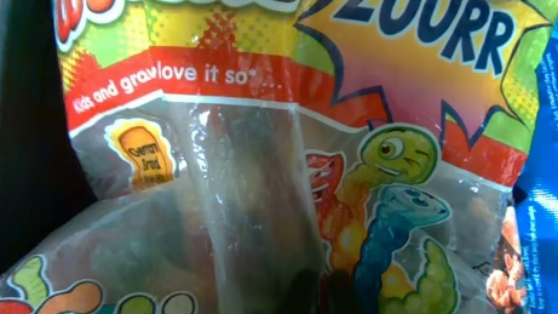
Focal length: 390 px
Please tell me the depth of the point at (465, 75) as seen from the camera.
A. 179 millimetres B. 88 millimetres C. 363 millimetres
B.
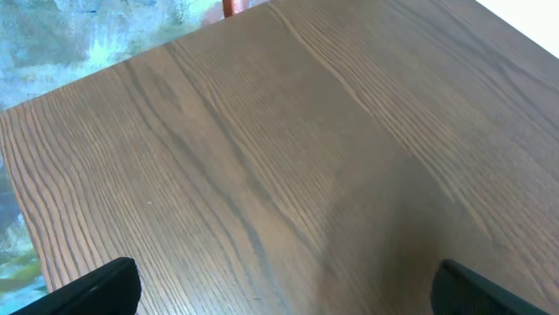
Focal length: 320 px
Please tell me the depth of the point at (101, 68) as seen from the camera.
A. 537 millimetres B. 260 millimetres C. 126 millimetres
A.
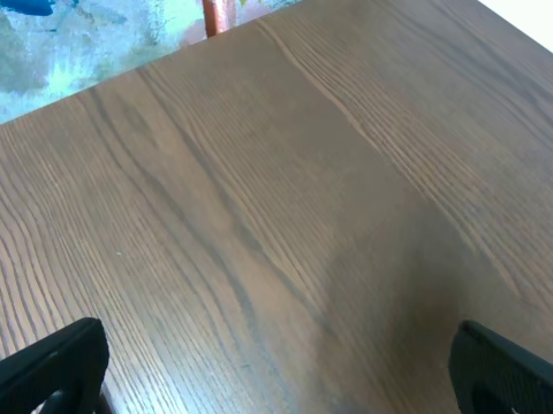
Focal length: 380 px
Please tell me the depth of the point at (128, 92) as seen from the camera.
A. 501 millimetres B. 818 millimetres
A.
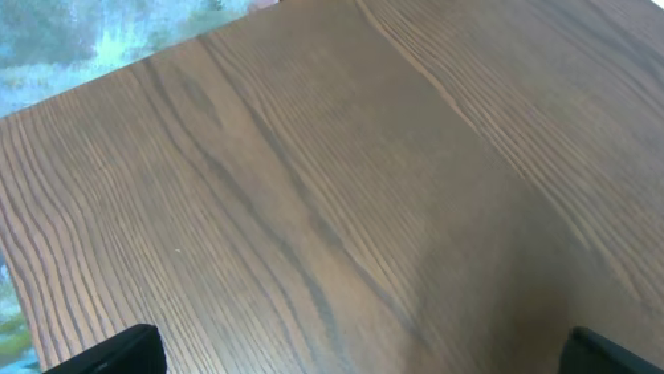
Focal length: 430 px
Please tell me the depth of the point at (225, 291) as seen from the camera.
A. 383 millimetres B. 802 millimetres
A.
